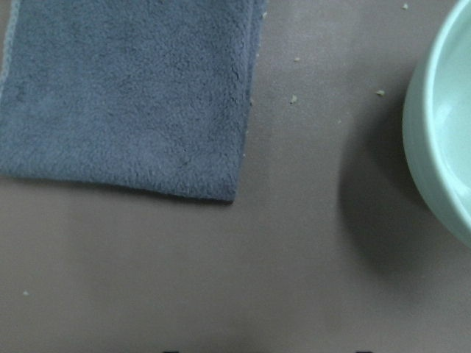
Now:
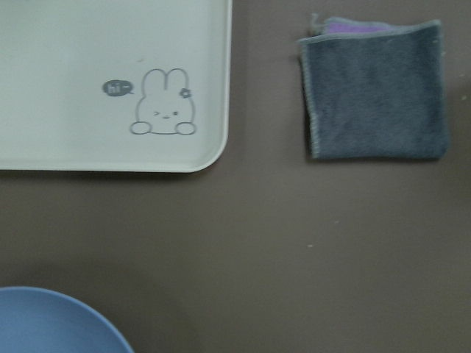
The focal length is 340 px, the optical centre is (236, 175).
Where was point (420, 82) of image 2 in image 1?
[207, 59]
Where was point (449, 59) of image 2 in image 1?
[280, 28]
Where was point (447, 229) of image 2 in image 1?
[219, 330]
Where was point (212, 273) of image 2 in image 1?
out of view
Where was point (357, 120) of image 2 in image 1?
[76, 114]
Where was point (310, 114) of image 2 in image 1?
out of view
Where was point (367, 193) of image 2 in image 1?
[87, 246]
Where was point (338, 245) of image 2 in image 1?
[16, 334]
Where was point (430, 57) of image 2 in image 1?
[232, 15]
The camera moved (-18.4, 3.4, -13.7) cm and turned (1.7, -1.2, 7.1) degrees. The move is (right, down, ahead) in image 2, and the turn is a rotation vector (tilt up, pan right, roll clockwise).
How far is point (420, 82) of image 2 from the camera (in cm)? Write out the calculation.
In image 1: (207, 59)
Lens distortion: small
With the camera's turn undone = (207, 59) rotated by (-1.7, 1.2, -7.1) degrees = (201, 74)
Parallax in x = 201 − 420 = -219 px
Pixels from centre = 201 − 236 = -35 px
Depth = (focal length × move right − pixels from centre × move ahead) / parallax = (340 × (-18.4) − (-35) × (-13.7)) / (-219) = (-6256 − 479.5) / (-219) = -6735.5 / (-219) = 30.8 cm
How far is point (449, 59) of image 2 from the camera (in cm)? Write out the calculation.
In image 1: (280, 28)
Lens distortion: small
With the camera's turn undone = (280, 28) rotated by (-1.7, 1.2, -7.1) degrees = (269, 35)
Parallax in x = 269 − 449 = -180 px
Pixels from centre = 269 − 236 = 33 px
Depth = (focal length × move right − pixels from centre × move ahead) / parallax = (340 × (-18.4) − 33 × (-13.7)) / (-180) = (-6256 − (-452.1)) / (-180) = -5803.9 / (-180) = 32.2 cm
